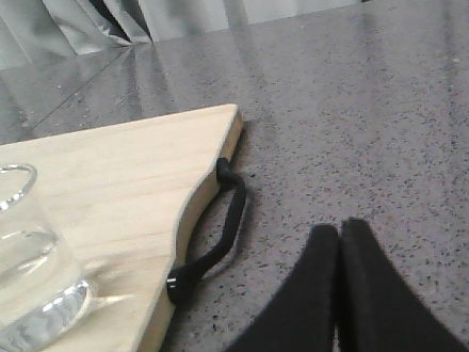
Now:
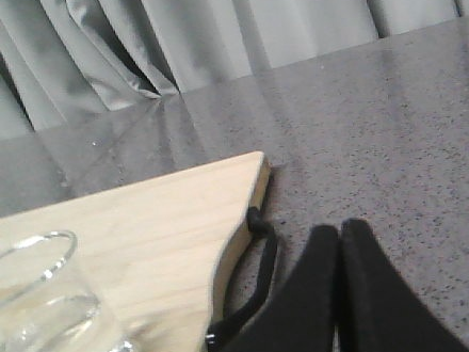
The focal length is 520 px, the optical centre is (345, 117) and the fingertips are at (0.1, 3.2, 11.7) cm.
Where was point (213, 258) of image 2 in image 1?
[179, 205]
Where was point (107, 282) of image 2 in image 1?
[65, 221]
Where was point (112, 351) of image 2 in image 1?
[68, 289]
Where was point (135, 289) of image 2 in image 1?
[96, 230]
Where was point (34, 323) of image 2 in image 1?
out of view
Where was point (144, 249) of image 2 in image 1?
[106, 192]
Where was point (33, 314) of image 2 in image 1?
out of view
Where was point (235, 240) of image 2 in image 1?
[202, 189]
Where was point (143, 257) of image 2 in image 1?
[105, 200]
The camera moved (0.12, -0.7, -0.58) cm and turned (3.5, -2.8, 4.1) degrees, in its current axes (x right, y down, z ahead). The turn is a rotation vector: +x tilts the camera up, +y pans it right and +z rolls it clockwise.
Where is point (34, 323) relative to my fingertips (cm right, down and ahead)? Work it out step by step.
Match in image 1: out of view, so can't triangulate
Depth by eye ≈ 20.3 cm
Right of the camera = (x - centre x) · depth / focal length = (34 - 345) · 20.3 / 520 = -12.1 cm
Down from the camera = (y - centre y) · depth / focal length = (323 - 117) · 20.3 / 520 = 8.0 cm
Offset = (right, down, depth) - fingertips = (-12.1, 8.0, 20.3) - (0.1, 3.2, 11.7) = (-12.2, 4.8, 8.6) cm
Is that point where the fingertips would close? no
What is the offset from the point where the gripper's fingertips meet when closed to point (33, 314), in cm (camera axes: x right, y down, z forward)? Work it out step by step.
Match in image 1: out of view, so can't triangulate
Depth by eye ≈ 20.0 cm
Right of the camera = (x - centre x) · depth / focal length = (33 - 345) · 20.0 / 520 = -12.0 cm
Down from the camera = (y - centre y) · depth / focal length = (314 - 117) · 20.0 / 520 = 7.6 cm
Offset = (right, down, depth) - fingertips = (-12.0, 7.6, 20.0) - (0.1, 3.2, 11.7) = (-12.1, 4.4, 8.3) cm
Is that point where the fingertips would close? no
